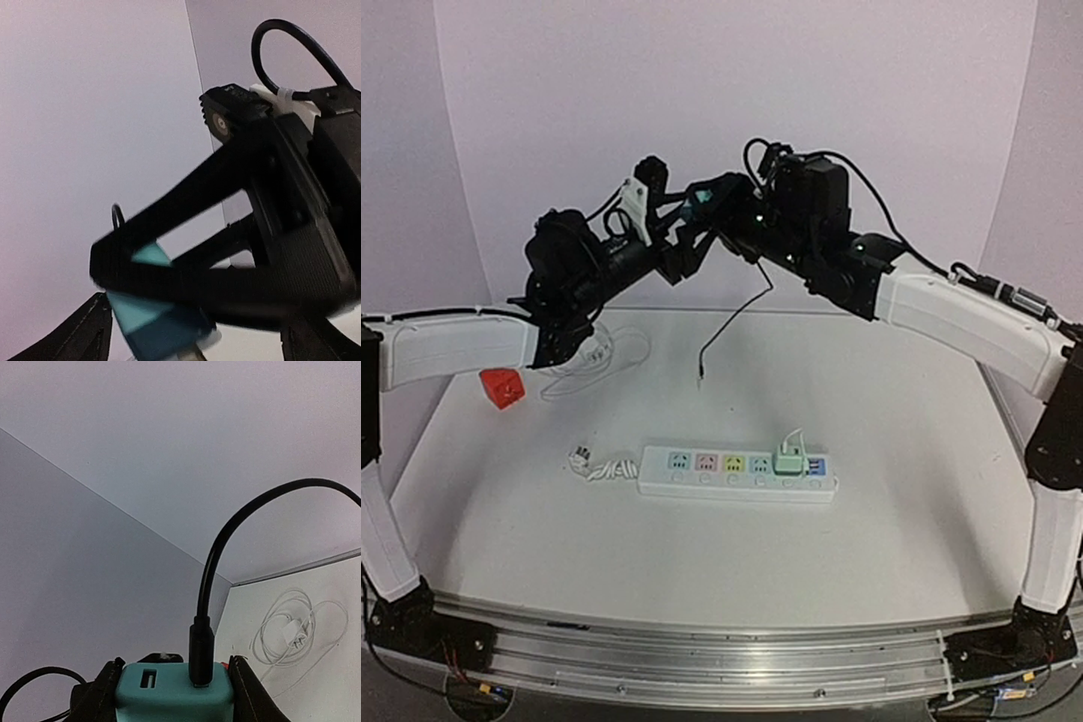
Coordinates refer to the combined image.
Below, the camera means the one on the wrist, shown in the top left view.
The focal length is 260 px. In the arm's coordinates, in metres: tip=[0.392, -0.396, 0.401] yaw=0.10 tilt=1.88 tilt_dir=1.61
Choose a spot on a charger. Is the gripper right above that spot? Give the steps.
Charger: at (160, 326)
Spot straight below the gripper: (196, 308)
Gap right in the image ~ -0.009 m
Gap up in the image ~ -0.022 m
Image right, in the arm's axes = (cos(yaw), sin(yaw)) = (cos(0.10), sin(0.10)) = (0.995, 0.100)
Image up, in the arm's axes = (-sin(yaw), cos(yaw)) = (-0.100, 0.995)
Move = gap right * image right + gap up * image up = -0.009 * (0.995, 0.100) + (-0.022) * (-0.100, 0.995) = (-0.007, -0.023) m
Target = tip + move = (0.392, -0.396) + (-0.007, -0.023) = (0.385, -0.419) m
Length of the move = sqrt((-0.007)**2 + (-0.023)**2) = 0.024 m
Lined up (within 0.02 m)? 0.024 >= 0.02, so no
